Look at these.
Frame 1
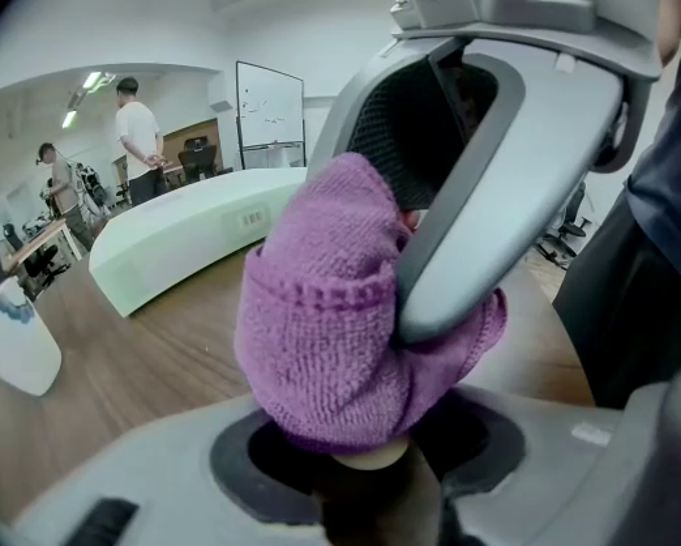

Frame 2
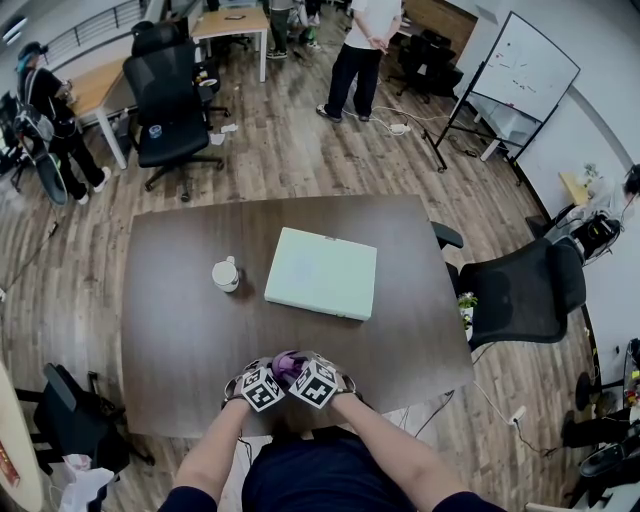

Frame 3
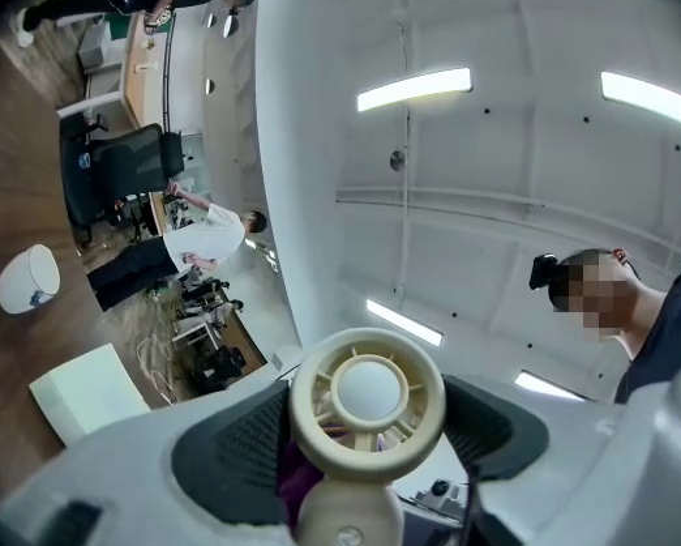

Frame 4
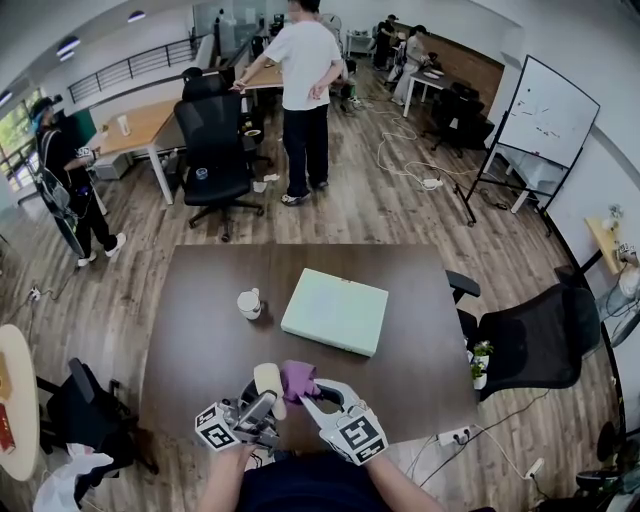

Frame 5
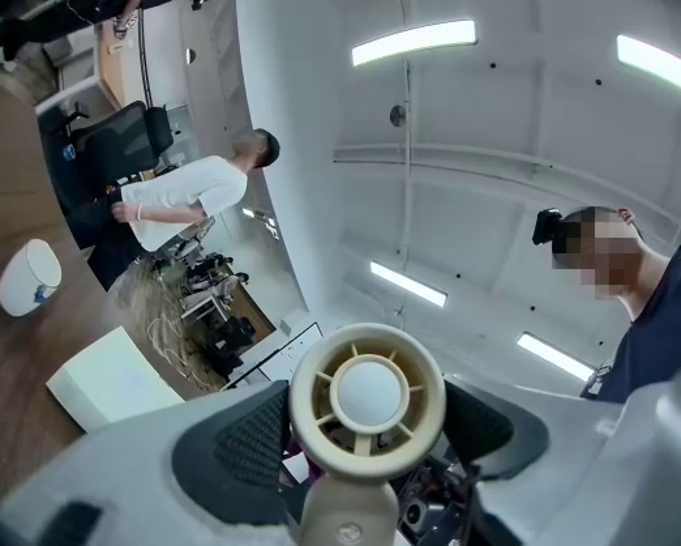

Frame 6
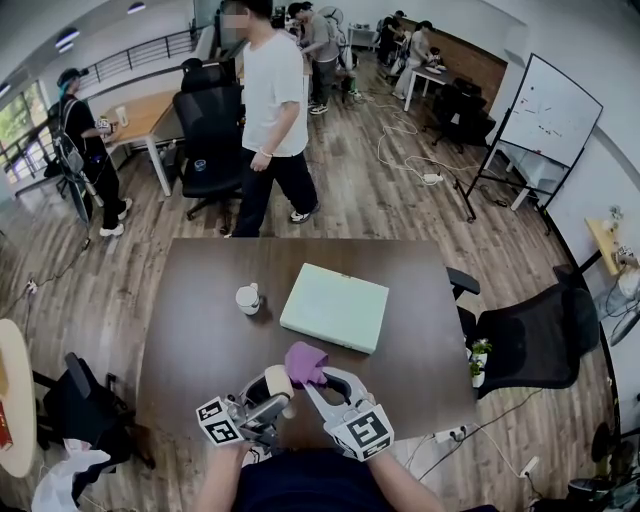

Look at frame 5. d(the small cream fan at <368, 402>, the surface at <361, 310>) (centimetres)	425.6
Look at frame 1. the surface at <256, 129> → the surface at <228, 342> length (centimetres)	259.3
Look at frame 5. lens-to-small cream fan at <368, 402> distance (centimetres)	6.8
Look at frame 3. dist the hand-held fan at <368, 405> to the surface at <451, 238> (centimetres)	273.3
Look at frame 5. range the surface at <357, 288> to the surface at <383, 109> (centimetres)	326.5
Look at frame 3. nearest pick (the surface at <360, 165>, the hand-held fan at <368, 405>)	hand-held fan at <368, 405>
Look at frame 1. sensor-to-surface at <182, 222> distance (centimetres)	16.2
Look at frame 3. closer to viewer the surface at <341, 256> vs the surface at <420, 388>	surface at <420, 388>
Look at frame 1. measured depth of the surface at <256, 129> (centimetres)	191.1
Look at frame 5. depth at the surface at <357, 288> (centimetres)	420.5
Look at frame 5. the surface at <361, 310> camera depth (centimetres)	423.0
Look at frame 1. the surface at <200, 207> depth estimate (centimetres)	17.7
